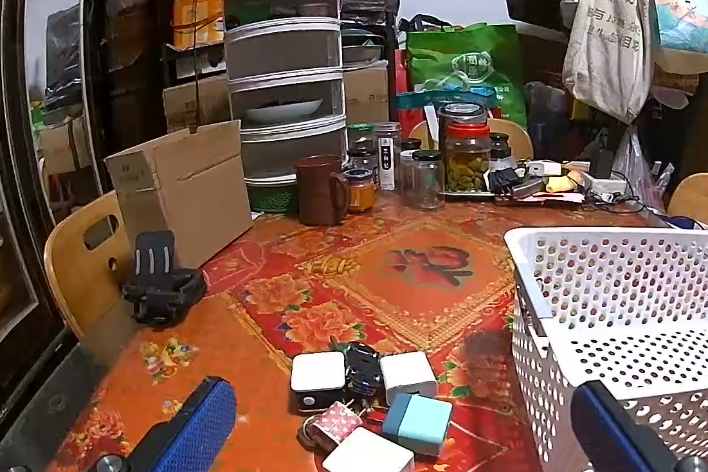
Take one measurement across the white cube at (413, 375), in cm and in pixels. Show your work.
Actual size ≈ 4.3 cm
Edge pixels: (383, 380), (433, 373)
Size in pixels = √((433 - 383)² + (380 - 373)²) = 50 px
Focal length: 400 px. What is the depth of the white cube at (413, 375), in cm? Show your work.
Distance from the camera = focal length × actual size / size in pixels = 400 × 4.3 / 50 = 34.4 cm
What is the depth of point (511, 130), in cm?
117.3
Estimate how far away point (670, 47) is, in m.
0.687
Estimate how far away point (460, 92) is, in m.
1.180
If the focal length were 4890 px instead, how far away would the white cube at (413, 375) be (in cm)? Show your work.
Distance from the camera = focal length × actual size / size in pixels = 4890 × 4.3 / 50 = 420.5 cm
